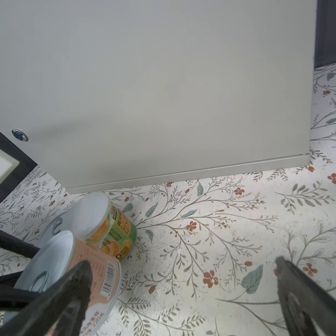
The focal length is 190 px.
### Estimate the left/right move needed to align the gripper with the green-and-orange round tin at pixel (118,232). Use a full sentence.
The arm's lateral step to align the jaws with the green-and-orange round tin at pixel (118,232) is 9.6 centimetres left.

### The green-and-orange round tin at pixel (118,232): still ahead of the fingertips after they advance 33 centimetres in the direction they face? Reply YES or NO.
NO

